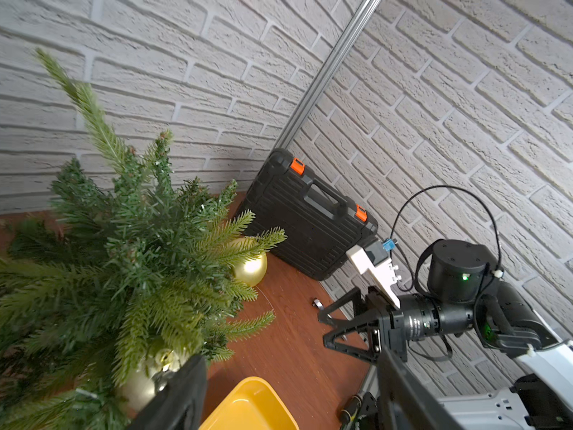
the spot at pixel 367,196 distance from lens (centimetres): 76.4
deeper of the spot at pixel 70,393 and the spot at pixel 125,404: spot at pixel 70,393
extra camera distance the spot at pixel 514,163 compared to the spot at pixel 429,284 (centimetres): 22.2
